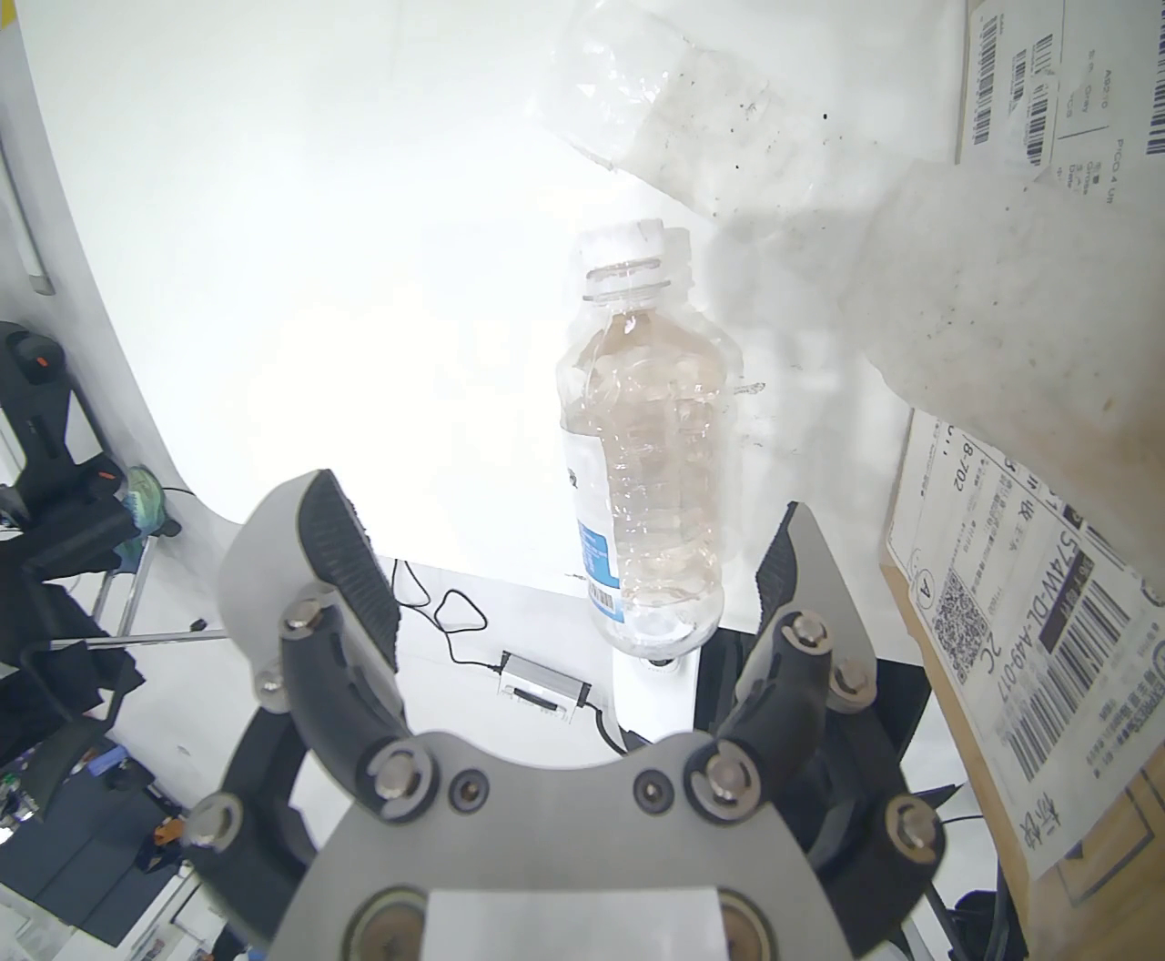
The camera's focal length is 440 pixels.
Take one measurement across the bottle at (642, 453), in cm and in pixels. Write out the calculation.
Real span ≈ 18.8 cm
Opposite edges: (642, 221), (642, 657)
Apparent span = 657 − 221 = 436 px
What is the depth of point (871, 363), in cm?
17.2
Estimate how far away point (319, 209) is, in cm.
20.9
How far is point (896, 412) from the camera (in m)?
0.180
